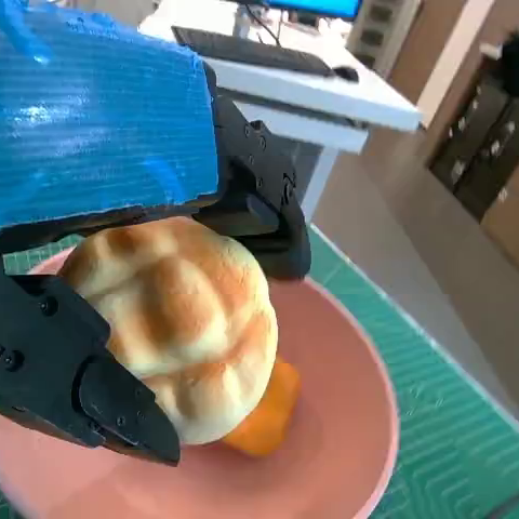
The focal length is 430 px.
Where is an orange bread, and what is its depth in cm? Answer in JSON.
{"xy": [258, 435], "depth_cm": 23.1}
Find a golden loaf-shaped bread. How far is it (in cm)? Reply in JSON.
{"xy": [180, 291], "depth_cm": 11.5}
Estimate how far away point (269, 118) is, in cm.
108.0
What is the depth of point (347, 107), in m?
1.07
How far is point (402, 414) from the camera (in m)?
0.32
